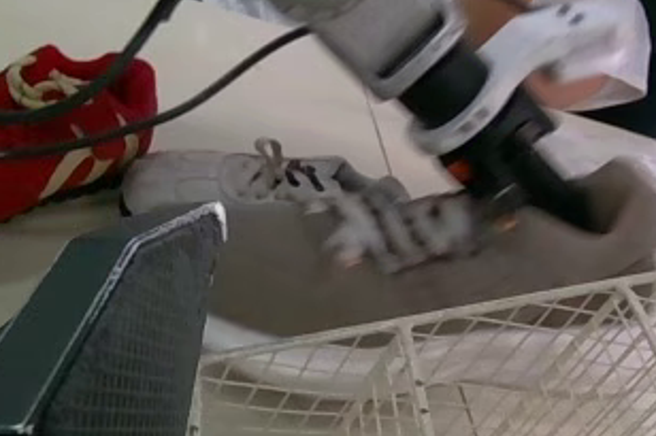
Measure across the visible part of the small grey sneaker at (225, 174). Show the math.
Real size: about 12.2 cm
Edge pixels: (124, 181), (350, 166)
Apparent size = sqrt((350 - 124)^2 + (181 - 166)^2) = 226 px
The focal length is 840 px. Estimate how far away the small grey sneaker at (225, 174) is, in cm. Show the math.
Depth = focal length * real size / apparent size = 840 * 12.2 / 226 = 45.3 cm
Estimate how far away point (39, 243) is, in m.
0.414
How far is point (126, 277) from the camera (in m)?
0.074
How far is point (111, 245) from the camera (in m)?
0.078
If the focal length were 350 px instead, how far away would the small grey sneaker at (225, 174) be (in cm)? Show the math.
Depth = focal length * real size / apparent size = 350 * 12.2 / 226 = 18.9 cm
